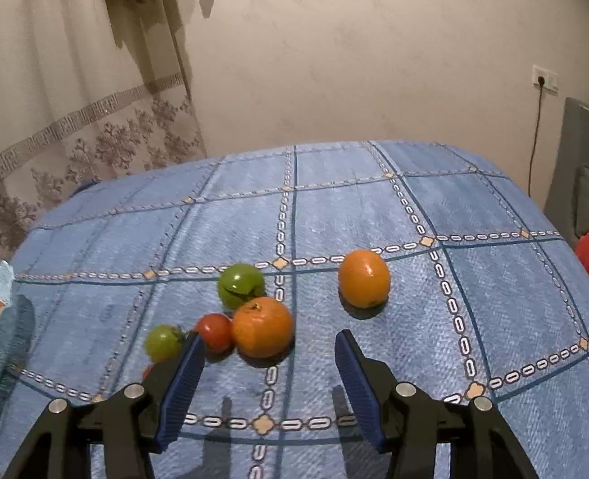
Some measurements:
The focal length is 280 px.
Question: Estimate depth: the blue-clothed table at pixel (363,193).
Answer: Roughly 29.5 centimeters.

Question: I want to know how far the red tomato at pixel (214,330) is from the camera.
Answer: 16.0 centimeters.

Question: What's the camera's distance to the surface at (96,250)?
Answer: It's roughly 27.0 centimeters from the lens.

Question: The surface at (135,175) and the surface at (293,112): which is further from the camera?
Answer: The surface at (293,112) is farther.

